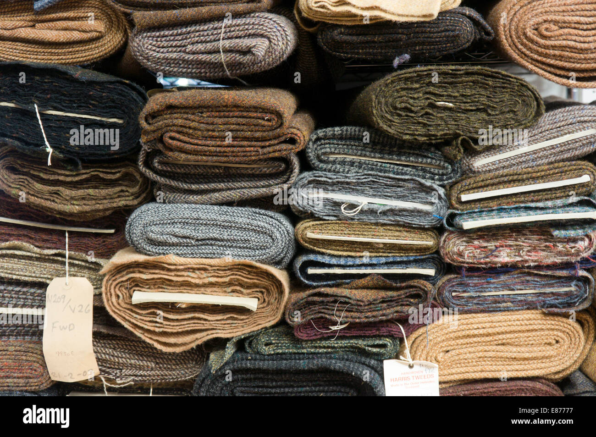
### Compute the depth of the grey tweed roll seen at (212, 233) in camera coordinates. Roughly is fine.
67 centimeters

### Compute the depth of the roll of tweed seen at (446, 104) in camera coordinates. Roughly is fine.
65 centimeters

### Compute the depth of the brown tweed roll seen at (190, 279) in camera coordinates. Roughly is fine.
66 centimeters

### Compute the depth of the paper tag seen at (69, 331) in camera coordinates. Roughly is fine.
68 centimeters

### Compute the depth of point (374, 310) in camera coordinates. Roughly is fine.
68 centimeters

